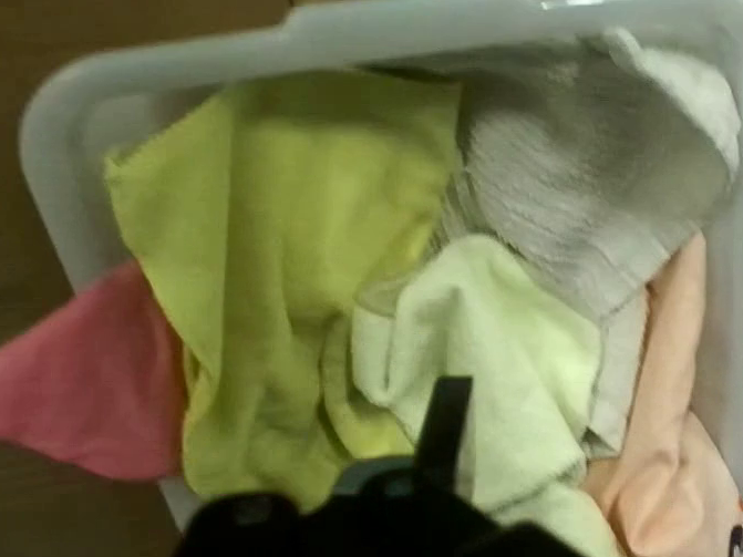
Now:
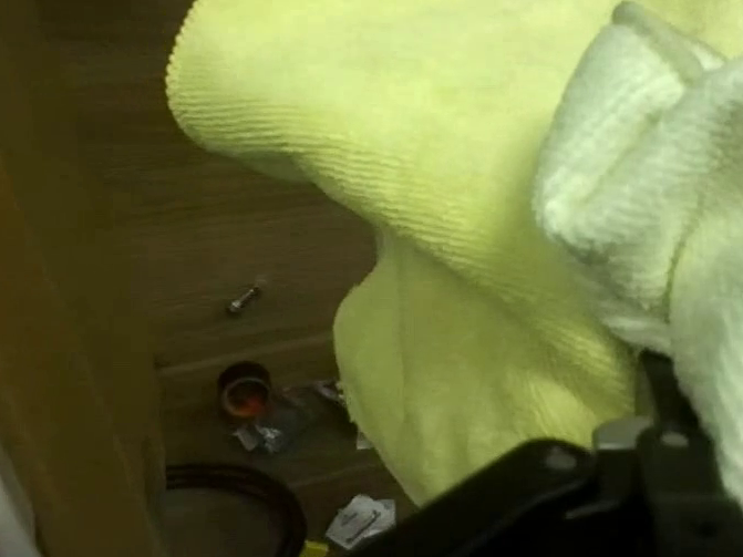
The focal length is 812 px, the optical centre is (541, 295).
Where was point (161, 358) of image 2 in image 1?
hidden
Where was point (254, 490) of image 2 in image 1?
hidden
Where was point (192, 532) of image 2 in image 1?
hidden
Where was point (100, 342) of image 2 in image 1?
hidden
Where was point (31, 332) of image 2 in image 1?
hidden
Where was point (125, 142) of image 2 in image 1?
hidden
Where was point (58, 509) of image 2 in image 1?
hidden
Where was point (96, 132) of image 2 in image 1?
hidden
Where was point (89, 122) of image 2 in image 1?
hidden
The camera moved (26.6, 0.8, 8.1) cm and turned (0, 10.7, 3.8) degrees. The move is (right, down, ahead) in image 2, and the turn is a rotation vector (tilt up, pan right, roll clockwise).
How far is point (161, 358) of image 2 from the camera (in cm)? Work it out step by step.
In image 1: hidden, so can't triangulate
Depth ≈ 72.0 cm
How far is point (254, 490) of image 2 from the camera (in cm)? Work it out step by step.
In image 1: hidden, so can't triangulate
Depth ≈ 81.3 cm
